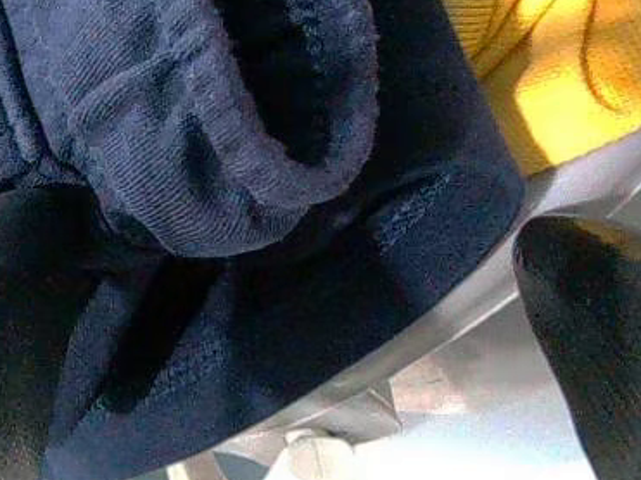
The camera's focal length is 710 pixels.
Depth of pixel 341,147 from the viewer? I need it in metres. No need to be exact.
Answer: That's 0.08 m.
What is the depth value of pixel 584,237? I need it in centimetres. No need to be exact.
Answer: Roughly 9 cm.
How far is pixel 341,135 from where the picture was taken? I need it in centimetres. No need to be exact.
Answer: Looks like 8 cm.
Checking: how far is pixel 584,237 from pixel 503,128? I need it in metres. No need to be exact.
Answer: 0.03 m or so.
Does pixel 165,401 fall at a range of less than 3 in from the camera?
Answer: No
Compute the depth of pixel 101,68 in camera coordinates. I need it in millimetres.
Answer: Maybe 80 mm.
